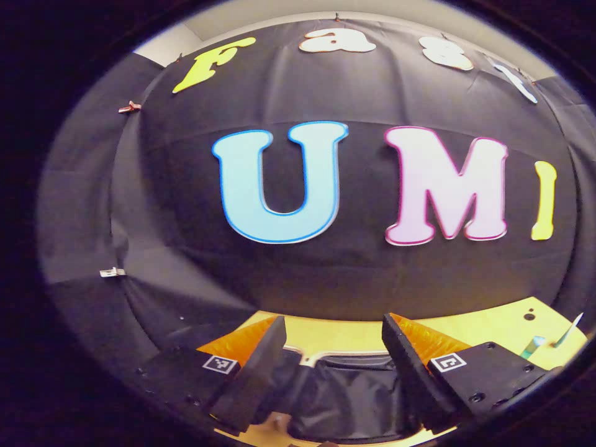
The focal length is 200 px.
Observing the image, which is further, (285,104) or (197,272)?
(197,272)

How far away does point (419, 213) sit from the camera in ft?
1.21

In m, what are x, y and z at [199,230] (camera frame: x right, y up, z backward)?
(-0.298, -0.021, -0.547)

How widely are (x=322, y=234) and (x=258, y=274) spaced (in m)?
0.24

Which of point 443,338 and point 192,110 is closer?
point 443,338

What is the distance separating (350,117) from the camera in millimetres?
392

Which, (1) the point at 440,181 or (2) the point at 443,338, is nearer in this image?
(2) the point at 443,338

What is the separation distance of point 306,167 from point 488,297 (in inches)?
26.58

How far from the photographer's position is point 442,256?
1.228 feet

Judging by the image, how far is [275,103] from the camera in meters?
0.44

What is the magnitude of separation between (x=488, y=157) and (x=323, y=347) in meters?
0.73

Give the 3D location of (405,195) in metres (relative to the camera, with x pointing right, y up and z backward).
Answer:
(0.225, 0.070, -0.374)

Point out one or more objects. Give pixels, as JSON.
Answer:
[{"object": "small bottle", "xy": [533, 345]}, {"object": "open suitcase", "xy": [339, 391]}, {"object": "table", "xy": [494, 325]}]

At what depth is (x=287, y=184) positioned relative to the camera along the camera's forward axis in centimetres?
44.4

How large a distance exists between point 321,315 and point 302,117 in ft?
2.10

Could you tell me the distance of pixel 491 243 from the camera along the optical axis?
1.052 ft

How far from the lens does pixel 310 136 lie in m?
0.42

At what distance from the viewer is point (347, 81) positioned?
1.263 feet
